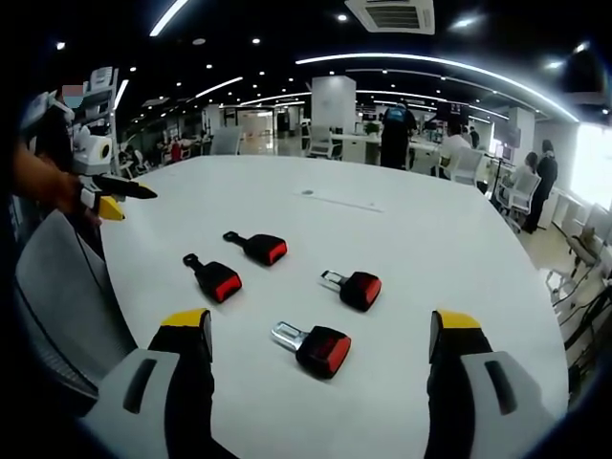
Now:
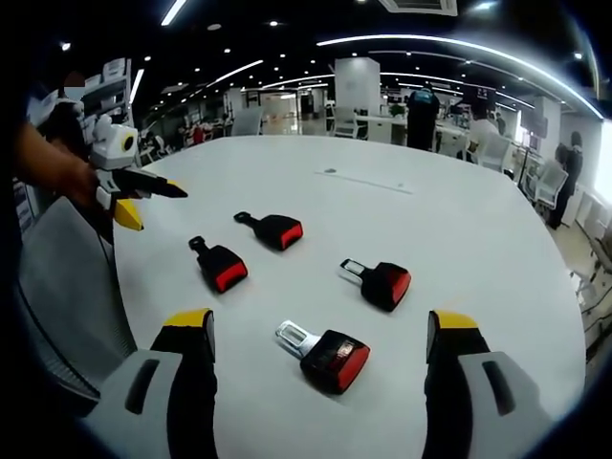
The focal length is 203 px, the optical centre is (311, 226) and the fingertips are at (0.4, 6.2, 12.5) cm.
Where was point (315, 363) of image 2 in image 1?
[307, 353]
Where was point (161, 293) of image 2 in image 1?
[161, 304]
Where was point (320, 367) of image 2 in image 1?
[312, 356]
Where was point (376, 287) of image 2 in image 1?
[352, 292]
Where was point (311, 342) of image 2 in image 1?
[302, 337]
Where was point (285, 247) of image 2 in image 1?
[272, 262]
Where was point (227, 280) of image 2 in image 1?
[224, 291]
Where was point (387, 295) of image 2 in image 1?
[362, 297]
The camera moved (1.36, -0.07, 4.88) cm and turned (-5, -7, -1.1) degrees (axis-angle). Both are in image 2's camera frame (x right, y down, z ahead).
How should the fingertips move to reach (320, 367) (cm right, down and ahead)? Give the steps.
Same point in image 1: (312, 356)
Lens distortion: too large to triangulate
Estimated depth ~ 13.7 cm
Right of the camera ~ 0.7 cm
Down from the camera ~ 11.6 cm
Offset = (right, down, depth) - fingertips = (0.7, 11.6, 13.7) - (0.4, 6.2, 12.5) = (0.3, 5.4, 1.2) cm
Would the fingertips close on that exact spot? no
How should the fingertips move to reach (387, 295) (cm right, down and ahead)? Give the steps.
Same point in image 1: (362, 297)
Lens distortion: small
With the camera's turn undone = (362, 297) rotated by (5, 7, 1.1) degrees = (386, 281)
Disparity in y = 281 - 295 = -14 px
Pixels from centre = 281 - 226 = 55 px
Depth = (focal length * move down - pixels from centre * move ahead) / disparity = (203 * (-0.07) - 55 * 4.88) / (-14) = (-14.21 - 268.4) / (-14) = -282.61 / (-14) = 20.2 cm
Right of the camera ~ 8.2 cm
Down from the camera ~ 7.5 cm
Offset = (right, down, depth) - fingertips = (8.2, 7.5, 20.2) - (0.4, 6.2, 12.5) = (7.8, 1.3, 7.7) cm
Would the fingertips close on that exact spot? no
